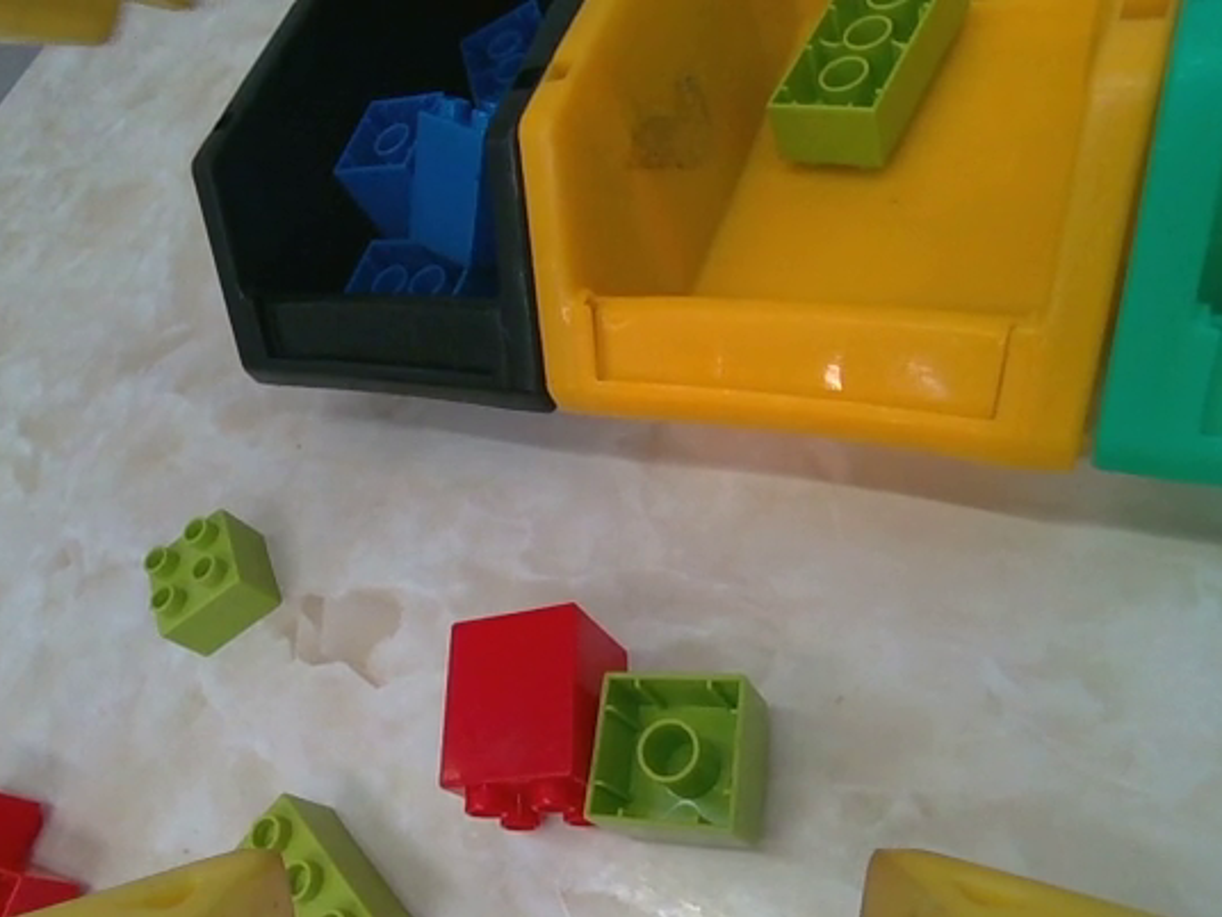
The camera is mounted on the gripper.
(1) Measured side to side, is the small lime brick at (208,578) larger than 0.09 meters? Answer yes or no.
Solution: no
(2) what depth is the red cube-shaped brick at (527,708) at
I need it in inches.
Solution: Estimated at 7.5 inches.
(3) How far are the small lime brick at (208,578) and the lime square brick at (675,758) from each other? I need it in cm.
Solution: They're about 15.3 centimeters apart.
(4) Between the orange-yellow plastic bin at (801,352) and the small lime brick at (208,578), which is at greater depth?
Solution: The more distant is the small lime brick.
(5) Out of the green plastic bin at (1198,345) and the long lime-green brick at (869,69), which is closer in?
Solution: The nearer one is the green plastic bin.
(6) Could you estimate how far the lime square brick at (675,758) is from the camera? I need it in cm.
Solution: I'd estimate 19.2 centimeters.
